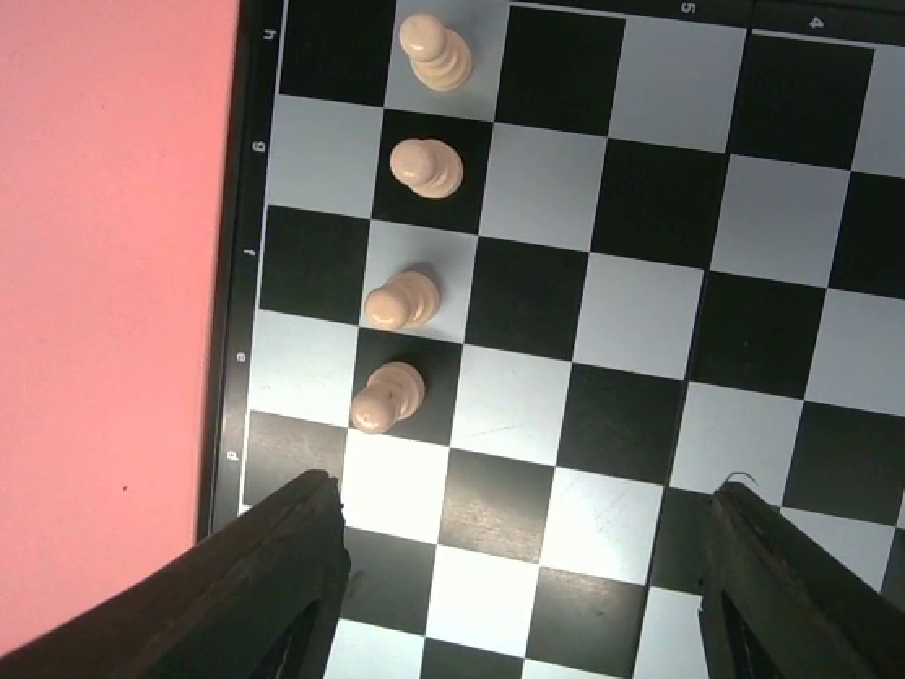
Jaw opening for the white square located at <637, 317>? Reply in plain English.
Measured across, the white square located at <637, 317> comes to 31 mm.
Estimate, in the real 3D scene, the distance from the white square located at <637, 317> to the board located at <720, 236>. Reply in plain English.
Measured in 3D, the distance from the white square located at <637, 317> to the board located at <720, 236> is 31 mm.
